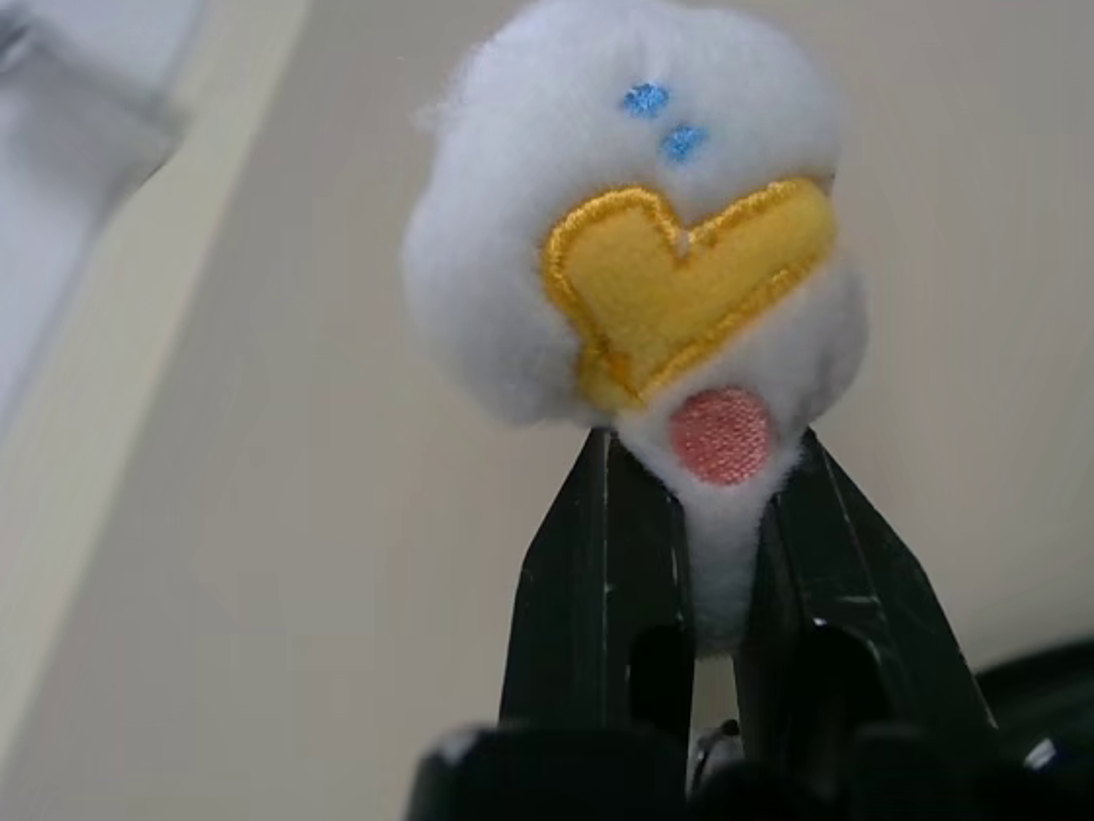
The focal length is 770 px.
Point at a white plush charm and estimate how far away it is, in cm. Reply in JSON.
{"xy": [636, 229], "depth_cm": 7.2}
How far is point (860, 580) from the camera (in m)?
0.064
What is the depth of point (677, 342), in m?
0.072
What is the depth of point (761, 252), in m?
0.072
